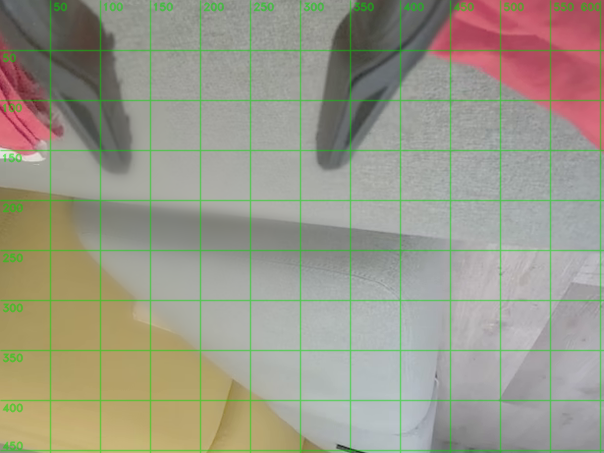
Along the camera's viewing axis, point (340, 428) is 1562 mm out.
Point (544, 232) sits 369 mm from the camera.
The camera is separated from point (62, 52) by 69 mm.
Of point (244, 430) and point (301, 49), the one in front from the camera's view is point (301, 49).
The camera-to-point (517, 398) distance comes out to 2099 mm.
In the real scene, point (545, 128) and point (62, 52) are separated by 251 mm, point to point.
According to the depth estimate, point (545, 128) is 261 mm from the camera.
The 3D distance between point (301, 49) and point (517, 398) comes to 2187 mm.
